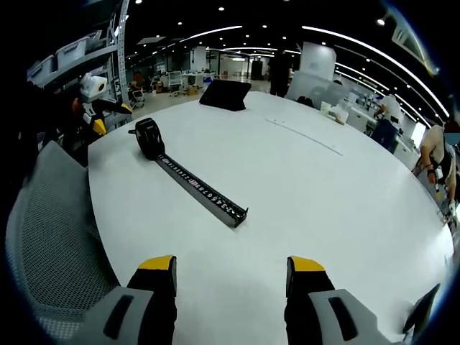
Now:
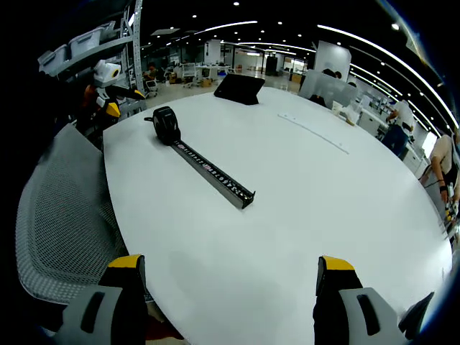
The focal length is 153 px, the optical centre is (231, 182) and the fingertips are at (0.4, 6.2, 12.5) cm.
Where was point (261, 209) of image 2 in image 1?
[255, 226]
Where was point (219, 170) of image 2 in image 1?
[207, 186]
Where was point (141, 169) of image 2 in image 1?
[125, 187]
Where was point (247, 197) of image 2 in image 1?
[240, 215]
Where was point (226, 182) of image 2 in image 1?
[215, 199]
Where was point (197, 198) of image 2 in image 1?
[185, 218]
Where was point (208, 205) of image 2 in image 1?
[197, 226]
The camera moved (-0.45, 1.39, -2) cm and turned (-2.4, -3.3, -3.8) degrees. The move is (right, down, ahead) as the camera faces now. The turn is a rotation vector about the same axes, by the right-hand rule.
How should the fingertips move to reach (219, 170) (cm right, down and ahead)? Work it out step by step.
Same point in image 1: (207, 186)
Lens distortion: small
Without the rotation = (207, 186) rotated by (2.4, 3.3, 3.8) degrees = (216, 178)
Disparity in y = 178 − 170 = 8 px, too small to triangulate
Estimated depth ≈ 26.7 cm
Right of the camera = (x − centre x) × depth ÷ focal length = (219 − 231) × 26.7 ÷ 153 = -2.1 cm
Down from the camera = (y − centre y) × depth ÷ focal length = (170 − 182) × 26.7 ÷ 153 = -2.1 cm
From the fingertips = (right, down, depth) − fingertips = (-2.1, -2.1, 26.7) − (0.4, 6.2, 12.5) = (-2.5, -8.3, 14.2) cm
Between the fingers? no
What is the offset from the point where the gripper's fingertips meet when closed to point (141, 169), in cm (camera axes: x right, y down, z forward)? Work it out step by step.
Same point in image 1: (125, 187)
Lens distortion: too large to triangulate
Estimated depth ≈ 27.1 cm
Right of the camera ≈ -18.2 cm
Down from the camera ≈ -2.6 cm
From the fingertips = (right, down, depth) − fingertips = (-18.2, -2.6, 27.1) − (0.4, 6.2, 12.5) = (-18.6, -8.8, 14.6) cm
Between the fingers? no
